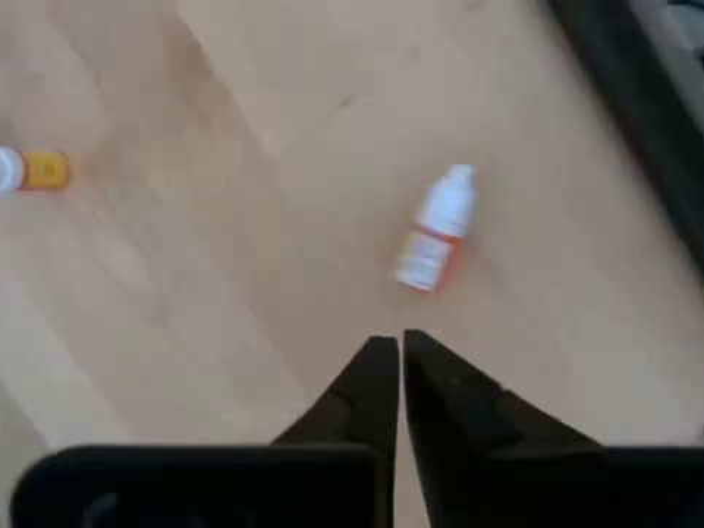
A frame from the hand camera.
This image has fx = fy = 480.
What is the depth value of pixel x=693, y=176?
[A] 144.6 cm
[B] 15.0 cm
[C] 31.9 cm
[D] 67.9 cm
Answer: B
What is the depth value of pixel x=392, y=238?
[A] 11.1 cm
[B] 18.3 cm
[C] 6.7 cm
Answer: B
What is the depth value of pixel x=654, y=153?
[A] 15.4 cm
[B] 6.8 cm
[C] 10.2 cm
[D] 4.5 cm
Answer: A
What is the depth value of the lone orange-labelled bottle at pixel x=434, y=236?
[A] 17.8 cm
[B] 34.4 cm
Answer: A
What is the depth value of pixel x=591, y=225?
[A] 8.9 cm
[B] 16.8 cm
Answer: B
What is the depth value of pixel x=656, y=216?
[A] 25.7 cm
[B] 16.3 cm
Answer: B
